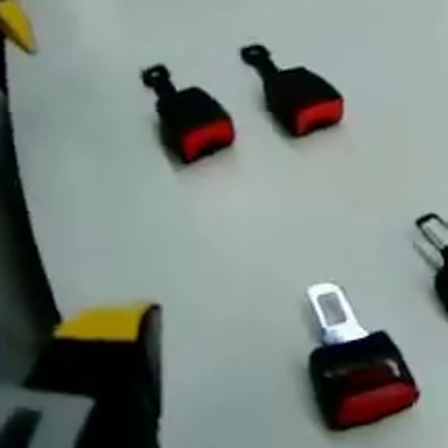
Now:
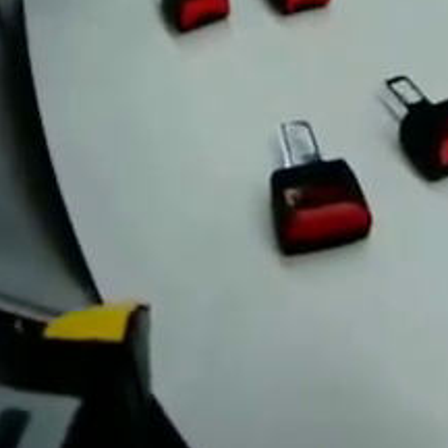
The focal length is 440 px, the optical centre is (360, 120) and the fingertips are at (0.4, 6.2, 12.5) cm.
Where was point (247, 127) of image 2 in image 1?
[274, 286]
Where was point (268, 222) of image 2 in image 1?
[311, 398]
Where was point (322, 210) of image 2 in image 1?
[369, 392]
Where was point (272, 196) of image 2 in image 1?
[313, 372]
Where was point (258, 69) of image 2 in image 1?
[274, 208]
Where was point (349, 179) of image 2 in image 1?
[392, 352]
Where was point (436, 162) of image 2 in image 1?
out of view
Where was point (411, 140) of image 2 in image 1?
out of view
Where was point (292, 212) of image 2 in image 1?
[339, 394]
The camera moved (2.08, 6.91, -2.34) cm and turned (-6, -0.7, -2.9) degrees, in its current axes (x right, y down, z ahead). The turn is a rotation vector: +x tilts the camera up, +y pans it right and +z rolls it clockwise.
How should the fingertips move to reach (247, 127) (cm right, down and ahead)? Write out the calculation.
Same point in image 1: (274, 286)
Lens distortion: too large to triangulate
Depth by eye ≈ 29.3 cm
Right of the camera ≈ -7.7 cm
Down from the camera ≈ 0.5 cm
Offset = (right, down, depth) - fingertips = (-7.7, 0.5, 29.3) - (0.4, 6.2, 12.5) = (-8.1, -5.7, 16.8) cm
If I closed now, would that point be between the fingertips? no
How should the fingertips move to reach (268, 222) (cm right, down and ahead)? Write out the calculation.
Same point in image 1: (311, 398)
Lens distortion: too large to triangulate
Depth by eye ≈ 24.5 cm
Right of the camera ≈ -5.3 cm
Down from the camera ≈ 5.9 cm
Offset = (right, down, depth) - fingertips = (-5.3, 5.9, 24.5) - (0.4, 6.2, 12.5) = (-5.7, -0.3, 12.0) cm
If I closed now, would that point be between the fingertips? no
